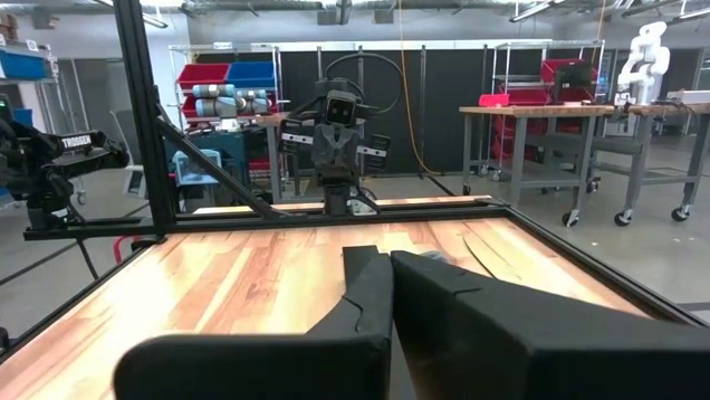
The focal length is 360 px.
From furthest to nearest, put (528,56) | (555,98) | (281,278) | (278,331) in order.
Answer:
1. (528,56)
2. (555,98)
3. (281,278)
4. (278,331)

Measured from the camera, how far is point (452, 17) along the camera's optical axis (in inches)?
166.09

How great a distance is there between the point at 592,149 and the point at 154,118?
10.194 ft

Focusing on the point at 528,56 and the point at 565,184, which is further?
the point at 528,56

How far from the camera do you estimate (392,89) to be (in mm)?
3992

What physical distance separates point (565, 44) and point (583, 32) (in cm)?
48.2

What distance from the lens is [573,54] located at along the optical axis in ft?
13.157

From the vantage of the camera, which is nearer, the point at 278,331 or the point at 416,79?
the point at 278,331

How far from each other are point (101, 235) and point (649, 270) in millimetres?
2666

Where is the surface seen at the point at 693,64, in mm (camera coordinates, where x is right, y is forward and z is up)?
(3740, 3979, 1496)

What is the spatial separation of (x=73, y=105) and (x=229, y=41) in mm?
1822

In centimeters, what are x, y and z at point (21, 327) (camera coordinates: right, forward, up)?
(-42.8, 46.5, -16.4)

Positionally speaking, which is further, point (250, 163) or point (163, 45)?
point (163, 45)

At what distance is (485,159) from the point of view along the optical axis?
3.824 metres

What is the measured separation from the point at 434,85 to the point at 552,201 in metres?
1.730

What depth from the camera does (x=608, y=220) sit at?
288.1cm

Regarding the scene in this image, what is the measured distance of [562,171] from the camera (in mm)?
2964

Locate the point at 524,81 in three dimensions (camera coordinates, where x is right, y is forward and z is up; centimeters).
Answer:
(186.6, 399.3, 130.9)

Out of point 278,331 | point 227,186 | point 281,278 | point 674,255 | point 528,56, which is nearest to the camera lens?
point 278,331

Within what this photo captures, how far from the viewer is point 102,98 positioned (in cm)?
393.2

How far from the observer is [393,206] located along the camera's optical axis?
84.2 cm

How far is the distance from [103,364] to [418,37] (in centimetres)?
451.1

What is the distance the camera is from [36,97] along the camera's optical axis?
10.634ft
